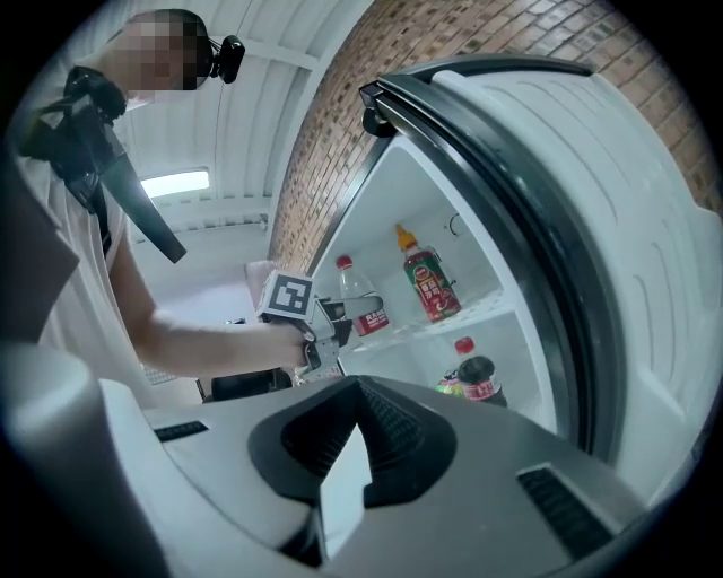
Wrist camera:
Distance of the spot at pixel (325, 321) from the lens? No need to be exact.
Answer: About 23 cm.
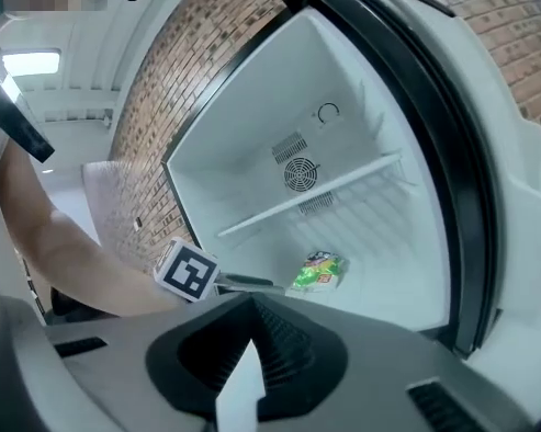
Distance of the spot at pixel (178, 235) from the lens? No need to be exact.
Answer: About 96 cm.
